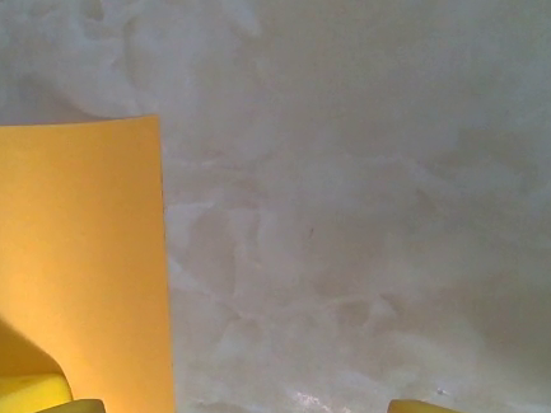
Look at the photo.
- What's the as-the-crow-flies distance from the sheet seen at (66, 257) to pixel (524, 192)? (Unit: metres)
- 0.142 m
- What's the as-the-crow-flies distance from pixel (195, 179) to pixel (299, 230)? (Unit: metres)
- 0.040 m
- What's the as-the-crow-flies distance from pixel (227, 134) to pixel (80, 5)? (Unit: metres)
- 0.085 m
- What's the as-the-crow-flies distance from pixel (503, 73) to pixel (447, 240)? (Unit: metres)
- 0.036 m
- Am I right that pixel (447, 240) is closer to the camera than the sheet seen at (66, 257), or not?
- yes
